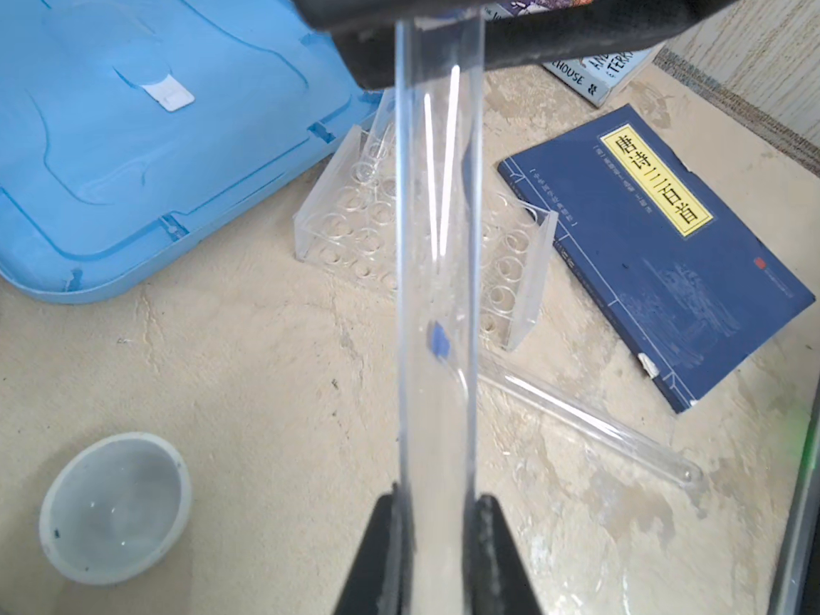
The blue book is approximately 184mm in width.
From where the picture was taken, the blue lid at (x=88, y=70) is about 298mm away.
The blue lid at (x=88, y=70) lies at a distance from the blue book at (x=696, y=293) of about 405mm.
